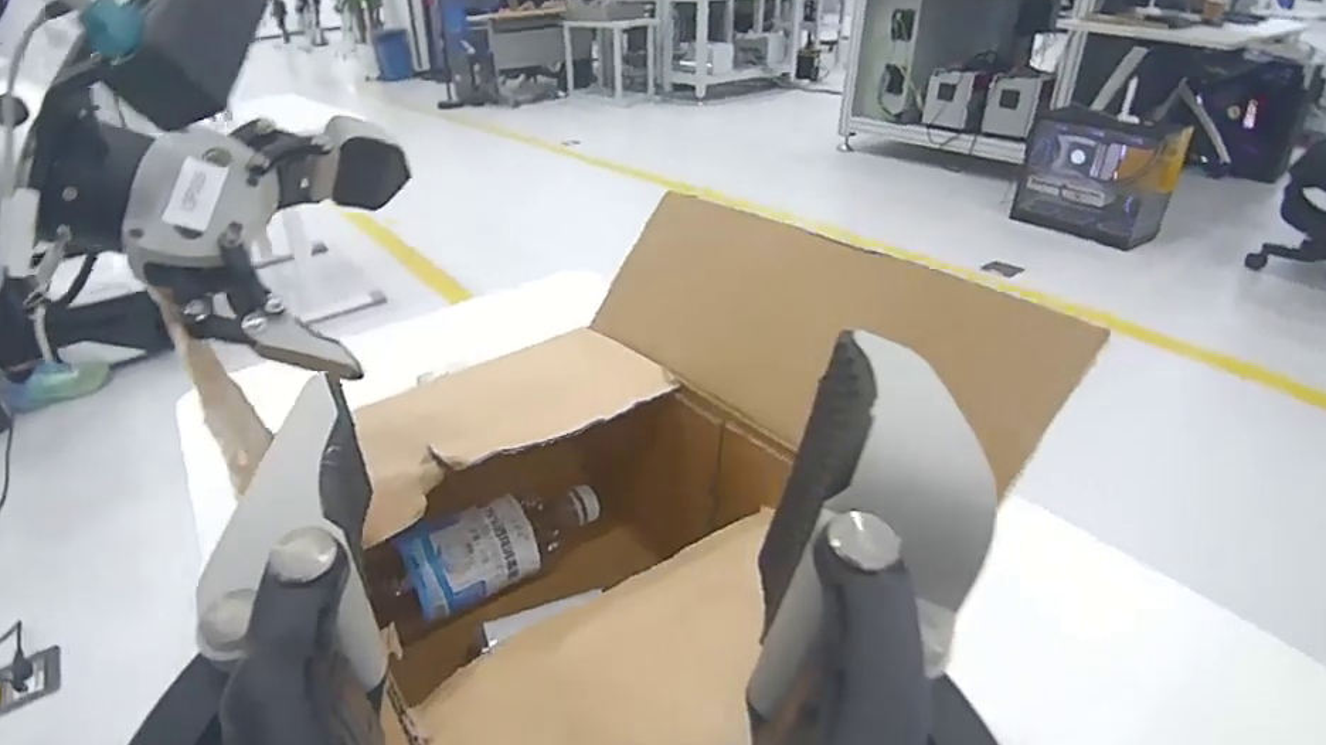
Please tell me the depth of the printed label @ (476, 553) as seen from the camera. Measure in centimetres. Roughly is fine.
47 cm

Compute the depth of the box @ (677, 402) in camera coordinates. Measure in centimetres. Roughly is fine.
45 cm

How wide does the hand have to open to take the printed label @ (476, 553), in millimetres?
60 mm

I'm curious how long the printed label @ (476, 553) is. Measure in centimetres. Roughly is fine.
9 cm

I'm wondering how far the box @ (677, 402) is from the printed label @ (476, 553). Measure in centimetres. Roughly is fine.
17 cm

